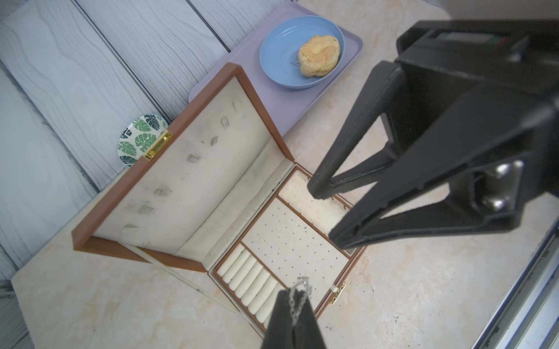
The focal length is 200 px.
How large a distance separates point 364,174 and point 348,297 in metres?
0.270

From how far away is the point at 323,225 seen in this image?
307mm

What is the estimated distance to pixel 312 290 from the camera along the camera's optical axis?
0.278 meters

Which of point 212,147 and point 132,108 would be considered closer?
point 212,147

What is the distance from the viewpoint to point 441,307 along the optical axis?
0.305 metres

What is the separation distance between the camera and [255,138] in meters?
0.290

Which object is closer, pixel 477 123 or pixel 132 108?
pixel 477 123

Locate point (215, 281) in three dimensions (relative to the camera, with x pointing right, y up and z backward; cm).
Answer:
(-10.8, -13.9, -29.9)

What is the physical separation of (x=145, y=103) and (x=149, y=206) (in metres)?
0.330

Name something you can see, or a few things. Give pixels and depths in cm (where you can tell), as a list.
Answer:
- blue plate [281, 60]: 48.3 cm
- jewelry chain [297, 299]
- pastry [319, 56]: 42.4 cm
- lilac tray [272, 100]: 45.6 cm

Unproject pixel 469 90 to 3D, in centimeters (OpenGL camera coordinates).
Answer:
(6.3, 3.1, -6.7)

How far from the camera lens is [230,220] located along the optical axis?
1.068ft

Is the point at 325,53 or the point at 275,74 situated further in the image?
the point at 275,74

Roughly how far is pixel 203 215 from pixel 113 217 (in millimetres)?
103

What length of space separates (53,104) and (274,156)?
0.388m

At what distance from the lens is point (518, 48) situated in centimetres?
6.6

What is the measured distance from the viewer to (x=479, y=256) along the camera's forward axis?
12.47 inches

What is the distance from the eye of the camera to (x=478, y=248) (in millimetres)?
320
